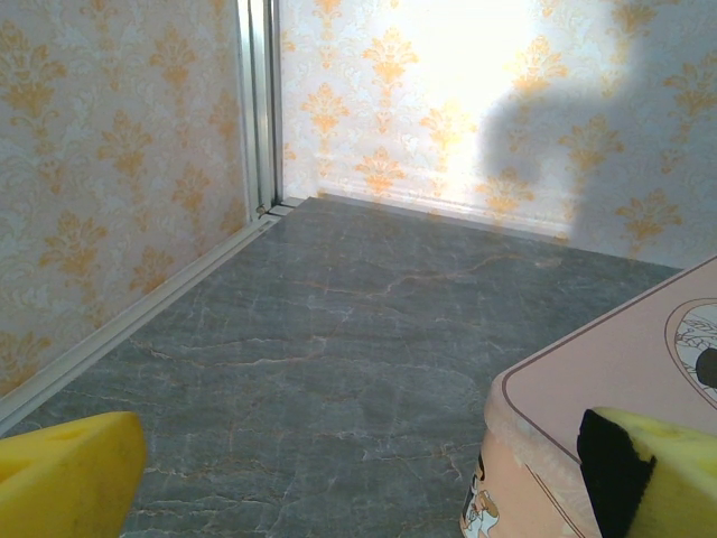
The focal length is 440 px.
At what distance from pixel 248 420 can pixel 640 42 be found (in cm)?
44.1

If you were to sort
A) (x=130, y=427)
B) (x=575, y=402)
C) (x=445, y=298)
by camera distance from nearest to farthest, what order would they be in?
1. (x=130, y=427)
2. (x=575, y=402)
3. (x=445, y=298)

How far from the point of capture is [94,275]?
1.188 ft

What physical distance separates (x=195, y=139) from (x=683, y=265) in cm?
51.3

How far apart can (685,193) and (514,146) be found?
0.544ft

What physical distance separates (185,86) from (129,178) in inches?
4.21

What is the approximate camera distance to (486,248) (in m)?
0.44

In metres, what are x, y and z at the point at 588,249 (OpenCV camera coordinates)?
(0.255, -0.022, 0.473)

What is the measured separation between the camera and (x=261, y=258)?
400 millimetres

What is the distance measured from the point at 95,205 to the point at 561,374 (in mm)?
350

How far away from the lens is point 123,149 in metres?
0.36

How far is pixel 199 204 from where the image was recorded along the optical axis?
472 mm

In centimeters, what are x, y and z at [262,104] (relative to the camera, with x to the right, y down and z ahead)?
(-10.3, -18.9, 50.2)

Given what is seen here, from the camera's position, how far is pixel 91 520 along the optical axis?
2.99 inches

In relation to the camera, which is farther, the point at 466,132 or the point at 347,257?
the point at 466,132

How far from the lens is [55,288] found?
330 millimetres

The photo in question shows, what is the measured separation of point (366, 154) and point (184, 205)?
0.21 m

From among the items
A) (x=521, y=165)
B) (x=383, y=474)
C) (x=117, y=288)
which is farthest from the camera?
(x=521, y=165)

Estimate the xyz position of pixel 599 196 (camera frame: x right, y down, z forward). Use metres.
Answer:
(0.253, -0.075, 0.448)

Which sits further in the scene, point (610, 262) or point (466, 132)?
point (466, 132)

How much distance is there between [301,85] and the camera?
50.5 cm

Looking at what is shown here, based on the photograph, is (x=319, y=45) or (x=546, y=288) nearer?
(x=546, y=288)

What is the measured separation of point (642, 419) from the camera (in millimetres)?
82
